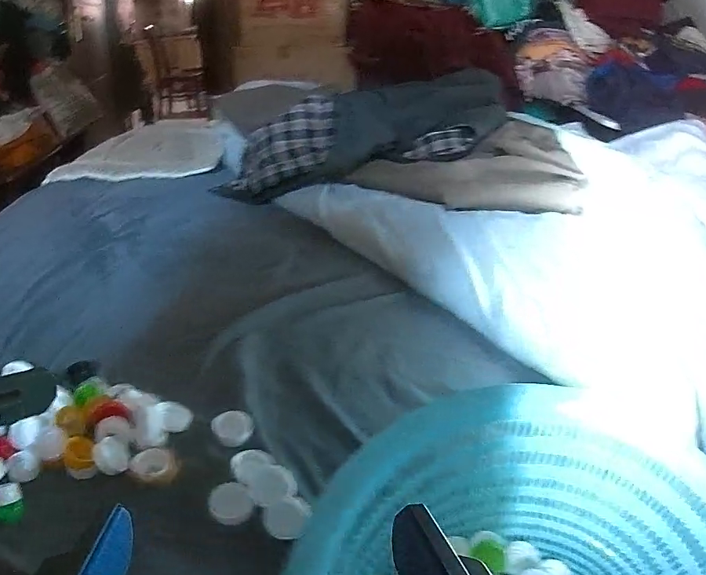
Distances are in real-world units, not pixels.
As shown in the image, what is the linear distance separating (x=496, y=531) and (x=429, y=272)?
376mm

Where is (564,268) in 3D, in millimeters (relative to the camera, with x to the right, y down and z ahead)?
(298, -38, 635)

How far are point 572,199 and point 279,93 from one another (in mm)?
642

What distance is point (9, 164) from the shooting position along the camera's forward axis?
54.10 inches

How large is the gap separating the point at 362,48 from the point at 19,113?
1256 millimetres

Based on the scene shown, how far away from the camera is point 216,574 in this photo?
27.0 cm

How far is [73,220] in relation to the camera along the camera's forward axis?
743mm

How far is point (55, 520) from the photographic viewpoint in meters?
0.274

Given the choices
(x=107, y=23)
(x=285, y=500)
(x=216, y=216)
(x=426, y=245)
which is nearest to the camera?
(x=285, y=500)

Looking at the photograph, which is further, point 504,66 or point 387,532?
point 504,66

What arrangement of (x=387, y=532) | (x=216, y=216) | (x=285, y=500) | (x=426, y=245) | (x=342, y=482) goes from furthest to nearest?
(x=216, y=216) → (x=426, y=245) → (x=285, y=500) → (x=387, y=532) → (x=342, y=482)

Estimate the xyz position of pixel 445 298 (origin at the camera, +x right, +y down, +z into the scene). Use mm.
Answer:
(120, 12, 623)

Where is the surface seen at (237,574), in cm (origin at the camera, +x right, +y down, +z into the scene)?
(-7.3, 19.0, 27.4)

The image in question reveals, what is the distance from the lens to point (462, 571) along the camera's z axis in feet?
0.270

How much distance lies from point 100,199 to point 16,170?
91.7 centimetres

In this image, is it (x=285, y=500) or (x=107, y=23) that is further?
(x=107, y=23)

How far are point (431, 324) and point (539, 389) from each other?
0.869 ft

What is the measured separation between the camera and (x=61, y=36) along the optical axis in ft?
5.646

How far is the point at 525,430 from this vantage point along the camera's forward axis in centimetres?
32.2

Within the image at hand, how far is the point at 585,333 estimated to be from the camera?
53.5cm

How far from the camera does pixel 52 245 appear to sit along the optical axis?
2.163 ft

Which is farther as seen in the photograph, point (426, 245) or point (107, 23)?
point (107, 23)

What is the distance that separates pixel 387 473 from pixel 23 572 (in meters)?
0.256
